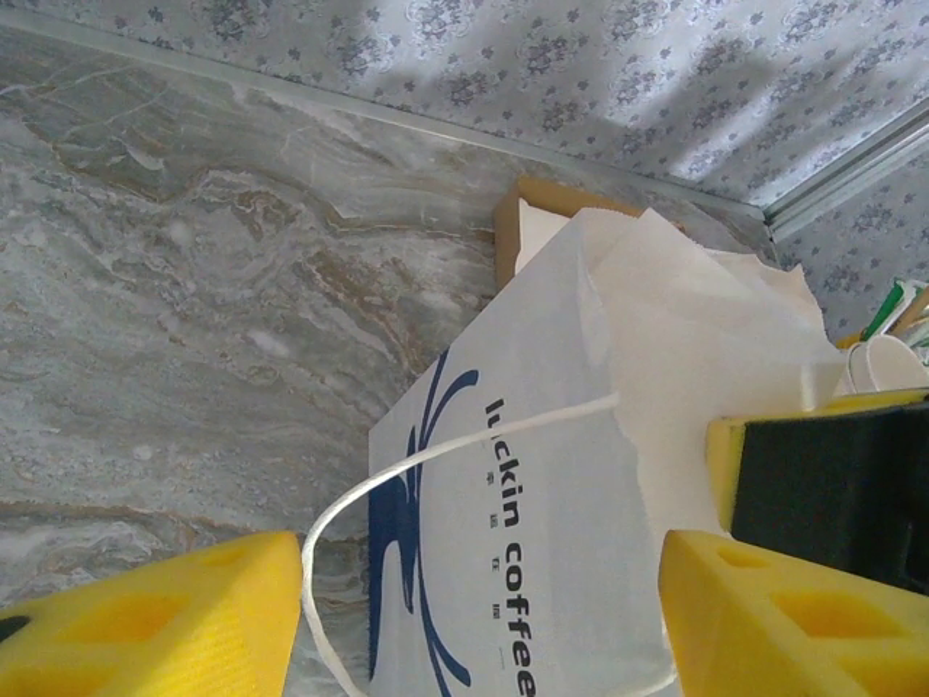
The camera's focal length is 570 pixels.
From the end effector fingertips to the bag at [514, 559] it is 0.14 meters.
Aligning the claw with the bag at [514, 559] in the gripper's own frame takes 0.01 meters to the right and 0.10 meters down.
